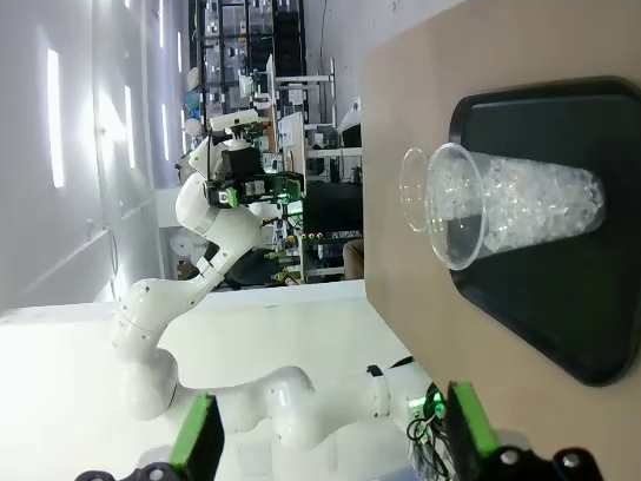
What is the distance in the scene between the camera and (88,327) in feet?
4.075

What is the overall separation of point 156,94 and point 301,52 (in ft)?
7.866

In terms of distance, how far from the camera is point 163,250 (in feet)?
17.536

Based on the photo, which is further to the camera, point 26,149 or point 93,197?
point 93,197

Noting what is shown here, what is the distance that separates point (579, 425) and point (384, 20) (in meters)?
3.890

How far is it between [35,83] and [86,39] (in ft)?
2.922

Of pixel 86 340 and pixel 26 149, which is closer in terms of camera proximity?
pixel 86 340

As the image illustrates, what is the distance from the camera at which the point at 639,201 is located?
0.282m

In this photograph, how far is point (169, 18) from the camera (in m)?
5.179

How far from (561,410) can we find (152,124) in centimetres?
530.8

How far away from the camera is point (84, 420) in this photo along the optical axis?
1256mm

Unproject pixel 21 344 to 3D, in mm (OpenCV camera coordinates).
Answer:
(-1042, 352, 1216)

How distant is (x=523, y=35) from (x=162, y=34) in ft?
18.838

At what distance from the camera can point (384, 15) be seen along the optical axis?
3.551 meters

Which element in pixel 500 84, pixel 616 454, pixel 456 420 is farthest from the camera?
pixel 500 84

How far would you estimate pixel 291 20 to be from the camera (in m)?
6.121

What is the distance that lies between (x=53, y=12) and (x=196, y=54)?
3.489 m

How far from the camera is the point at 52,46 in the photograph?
2677mm

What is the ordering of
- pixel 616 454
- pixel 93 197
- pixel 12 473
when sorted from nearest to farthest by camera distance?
pixel 616 454 < pixel 12 473 < pixel 93 197

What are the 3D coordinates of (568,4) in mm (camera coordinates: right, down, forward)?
(250, -239, 332)

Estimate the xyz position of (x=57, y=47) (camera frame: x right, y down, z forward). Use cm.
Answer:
(-205.9, -158.7, 273.9)

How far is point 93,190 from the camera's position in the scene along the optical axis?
137.21 inches

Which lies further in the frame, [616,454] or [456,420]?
[616,454]
